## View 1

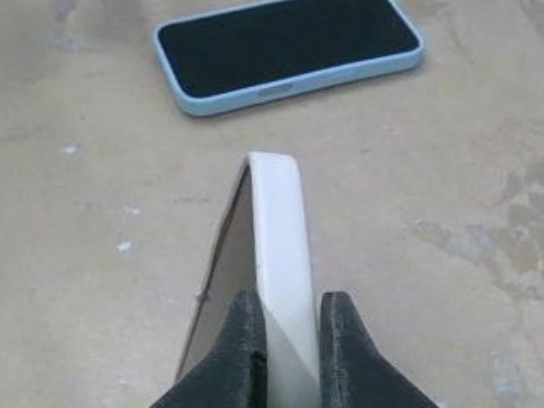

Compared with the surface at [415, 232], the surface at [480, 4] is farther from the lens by 11.9 cm.
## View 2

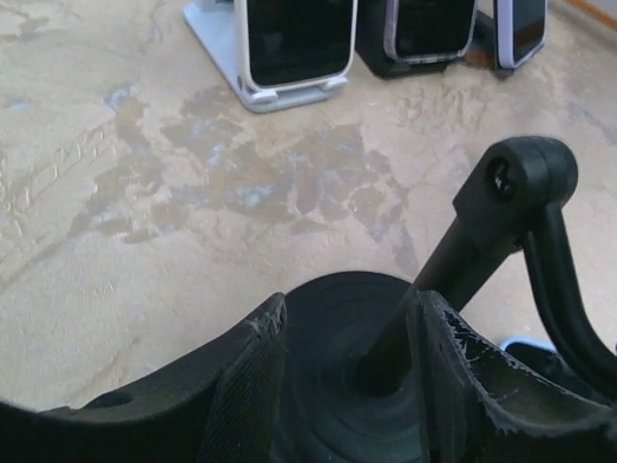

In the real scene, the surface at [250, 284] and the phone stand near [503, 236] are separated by 15.3 cm, point to point.
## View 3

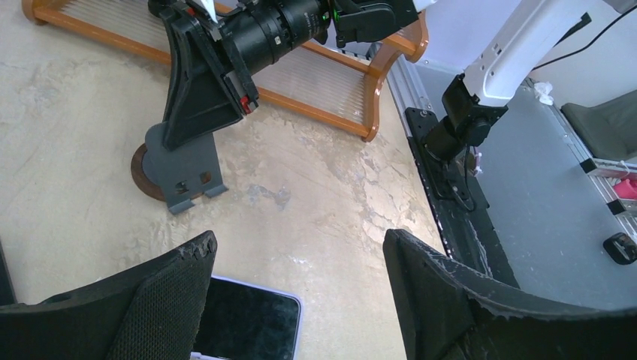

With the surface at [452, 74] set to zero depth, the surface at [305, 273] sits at -40.1 cm.
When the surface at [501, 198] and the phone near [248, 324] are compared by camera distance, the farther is the surface at [501, 198].
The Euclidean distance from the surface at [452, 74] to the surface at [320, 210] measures 55.6 cm.
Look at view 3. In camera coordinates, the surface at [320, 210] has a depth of 43.4 cm.
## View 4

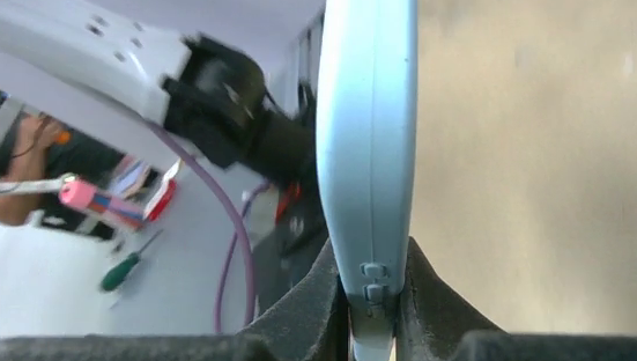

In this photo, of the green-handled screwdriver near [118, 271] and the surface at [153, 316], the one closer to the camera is the surface at [153, 316].
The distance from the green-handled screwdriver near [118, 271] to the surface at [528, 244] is 71.6 cm.
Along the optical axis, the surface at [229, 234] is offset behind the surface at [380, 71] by 52.5 cm.
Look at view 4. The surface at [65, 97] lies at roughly 92.4 cm from the camera.
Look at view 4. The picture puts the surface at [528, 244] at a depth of 26.0 cm.
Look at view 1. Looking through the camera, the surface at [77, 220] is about 36.5 cm away.
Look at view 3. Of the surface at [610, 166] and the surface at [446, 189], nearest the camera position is the surface at [446, 189].
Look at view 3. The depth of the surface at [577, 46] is 225.0 cm.
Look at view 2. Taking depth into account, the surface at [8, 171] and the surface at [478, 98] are 30.5 cm apart.
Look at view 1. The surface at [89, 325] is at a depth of 32.8 cm.
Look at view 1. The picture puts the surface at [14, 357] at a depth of 31.8 cm.
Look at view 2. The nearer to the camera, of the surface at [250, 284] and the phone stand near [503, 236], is the phone stand near [503, 236].
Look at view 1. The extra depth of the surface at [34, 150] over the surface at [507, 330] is 6.3 cm.
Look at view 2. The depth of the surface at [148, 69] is 32.6 cm.
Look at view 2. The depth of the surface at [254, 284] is 25.1 cm.
